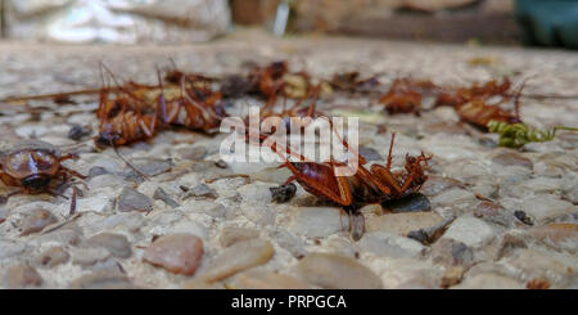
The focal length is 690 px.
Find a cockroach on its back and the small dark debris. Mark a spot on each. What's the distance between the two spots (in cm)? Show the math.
Cockroach on its back: at (359, 183), depth ≈ 16.6 cm
Small dark debris: at (430, 233), depth ≈ 15.8 cm
Difference across the image ≈ 1.9 cm
Depth difference = 16.6 - 15.8 = 0.8 cm
Total distance = √(difference across the image² + depth difference²) = √(1.9² + 0.8²) = 2.1 cm
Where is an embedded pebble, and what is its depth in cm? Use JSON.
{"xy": [266, 280], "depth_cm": 14.1}
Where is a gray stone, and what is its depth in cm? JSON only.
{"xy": [337, 273], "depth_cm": 14.3}
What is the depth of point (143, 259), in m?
0.148
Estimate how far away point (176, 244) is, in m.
0.151
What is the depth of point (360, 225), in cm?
16.2
